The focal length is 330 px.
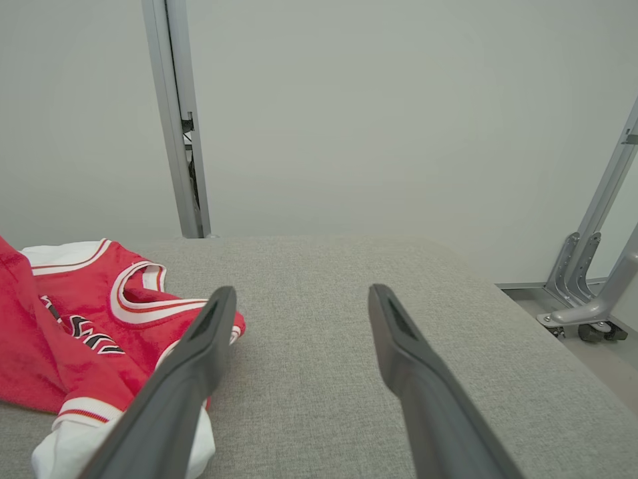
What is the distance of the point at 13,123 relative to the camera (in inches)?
21.80

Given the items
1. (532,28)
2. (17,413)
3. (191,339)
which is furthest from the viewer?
(532,28)

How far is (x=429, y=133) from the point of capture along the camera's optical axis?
0.718 m

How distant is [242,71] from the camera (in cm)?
60.0

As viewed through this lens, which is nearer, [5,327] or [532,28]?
[5,327]

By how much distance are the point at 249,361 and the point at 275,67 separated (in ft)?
1.807

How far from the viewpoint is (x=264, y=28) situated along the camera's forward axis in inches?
22.63

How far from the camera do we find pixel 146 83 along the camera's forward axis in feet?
1.882

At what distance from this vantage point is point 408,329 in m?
0.088

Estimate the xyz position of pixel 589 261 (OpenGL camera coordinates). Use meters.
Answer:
(0.748, -0.061, -0.939)

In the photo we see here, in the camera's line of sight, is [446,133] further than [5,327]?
Yes

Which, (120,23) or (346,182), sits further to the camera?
(346,182)

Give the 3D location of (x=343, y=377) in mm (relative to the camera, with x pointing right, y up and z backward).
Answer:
(17, -103, -245)

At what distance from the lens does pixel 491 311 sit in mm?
349

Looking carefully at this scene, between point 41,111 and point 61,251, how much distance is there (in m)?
0.386

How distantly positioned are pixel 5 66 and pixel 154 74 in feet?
0.843

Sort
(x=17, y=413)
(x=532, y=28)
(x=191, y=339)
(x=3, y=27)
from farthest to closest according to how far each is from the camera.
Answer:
(x=532, y=28)
(x=3, y=27)
(x=17, y=413)
(x=191, y=339)

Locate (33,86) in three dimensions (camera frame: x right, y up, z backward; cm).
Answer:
(-51.3, 27.5, -53.5)

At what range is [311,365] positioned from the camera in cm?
25.1

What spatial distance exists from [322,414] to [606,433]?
197 mm

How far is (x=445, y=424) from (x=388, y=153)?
2.318 ft

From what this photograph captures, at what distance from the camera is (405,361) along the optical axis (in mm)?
79

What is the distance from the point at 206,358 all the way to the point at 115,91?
26.53 inches
